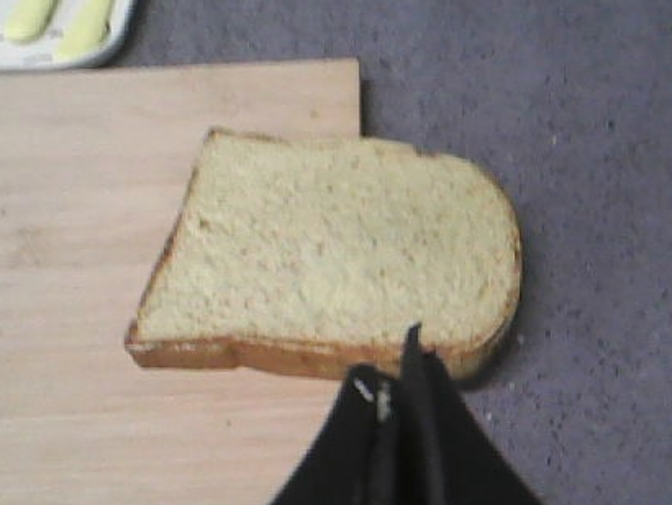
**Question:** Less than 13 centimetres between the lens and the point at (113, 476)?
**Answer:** no

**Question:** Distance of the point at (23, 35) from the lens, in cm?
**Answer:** 45.7 centimetres

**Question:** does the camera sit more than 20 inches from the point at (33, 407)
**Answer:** no

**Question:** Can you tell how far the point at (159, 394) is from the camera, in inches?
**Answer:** 12.1 inches

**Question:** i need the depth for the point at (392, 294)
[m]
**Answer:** 0.304 metres

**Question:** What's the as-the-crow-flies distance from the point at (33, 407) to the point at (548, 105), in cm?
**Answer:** 27.3 centimetres

